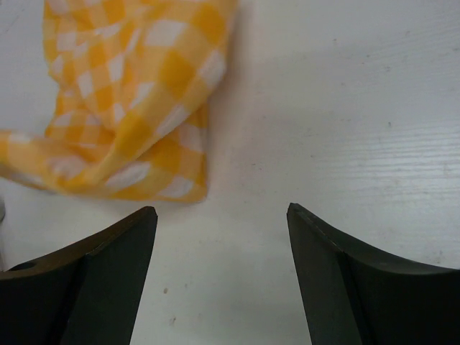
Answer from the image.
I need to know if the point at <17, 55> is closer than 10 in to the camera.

no

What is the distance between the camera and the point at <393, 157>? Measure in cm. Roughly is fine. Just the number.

20

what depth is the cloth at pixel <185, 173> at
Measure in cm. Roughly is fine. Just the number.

24

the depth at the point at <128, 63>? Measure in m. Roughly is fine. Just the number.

0.29

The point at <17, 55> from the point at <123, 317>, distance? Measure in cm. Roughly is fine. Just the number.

56

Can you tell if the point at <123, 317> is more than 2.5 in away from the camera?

yes

